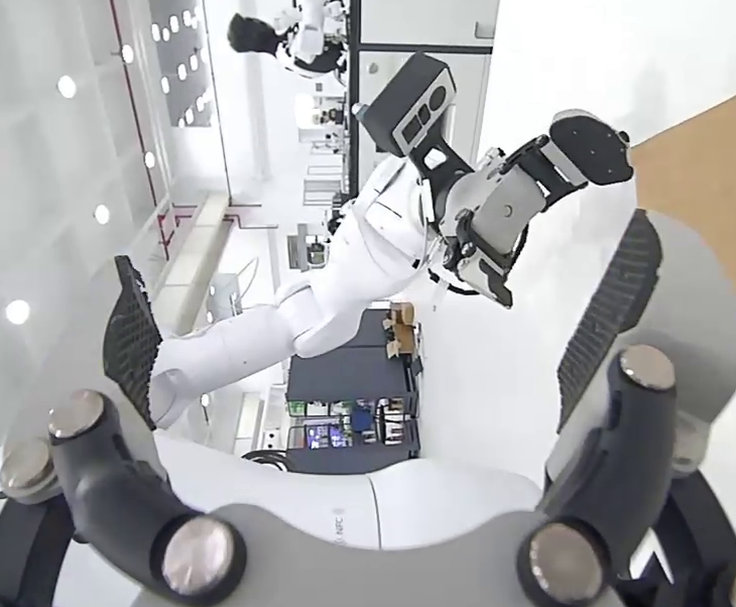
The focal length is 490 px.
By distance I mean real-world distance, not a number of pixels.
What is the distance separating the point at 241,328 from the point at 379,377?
4.486m

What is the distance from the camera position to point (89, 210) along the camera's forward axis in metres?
5.590

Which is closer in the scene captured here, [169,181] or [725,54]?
[725,54]

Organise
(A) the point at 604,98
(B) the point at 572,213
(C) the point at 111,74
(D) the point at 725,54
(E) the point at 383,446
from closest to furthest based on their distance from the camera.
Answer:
(D) the point at 725,54 < (A) the point at 604,98 < (B) the point at 572,213 < (E) the point at 383,446 < (C) the point at 111,74

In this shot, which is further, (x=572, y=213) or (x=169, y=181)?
(x=169, y=181)

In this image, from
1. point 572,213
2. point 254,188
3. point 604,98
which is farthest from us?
point 254,188

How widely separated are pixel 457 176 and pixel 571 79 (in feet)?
0.676

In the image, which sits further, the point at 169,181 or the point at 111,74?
the point at 169,181

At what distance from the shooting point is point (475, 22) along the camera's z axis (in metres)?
0.853

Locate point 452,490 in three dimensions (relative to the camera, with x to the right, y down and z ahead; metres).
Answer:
(0.086, 0.198, 0.543)

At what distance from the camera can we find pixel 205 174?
710.1cm

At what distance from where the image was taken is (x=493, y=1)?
0.829 metres

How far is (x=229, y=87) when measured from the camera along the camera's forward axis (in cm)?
632.4

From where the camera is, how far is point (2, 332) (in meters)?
4.630

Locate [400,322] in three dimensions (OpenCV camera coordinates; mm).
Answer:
(280, 181, 4958)

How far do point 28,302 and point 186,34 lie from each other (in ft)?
12.859

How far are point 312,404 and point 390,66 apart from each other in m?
4.787

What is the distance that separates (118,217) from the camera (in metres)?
6.086

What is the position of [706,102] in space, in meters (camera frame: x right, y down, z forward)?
(0.222, -0.130, 0.286)

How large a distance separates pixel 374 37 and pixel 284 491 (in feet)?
2.584

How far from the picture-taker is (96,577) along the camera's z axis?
0.415 m

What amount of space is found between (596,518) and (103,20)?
746.5 centimetres

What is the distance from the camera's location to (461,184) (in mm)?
367
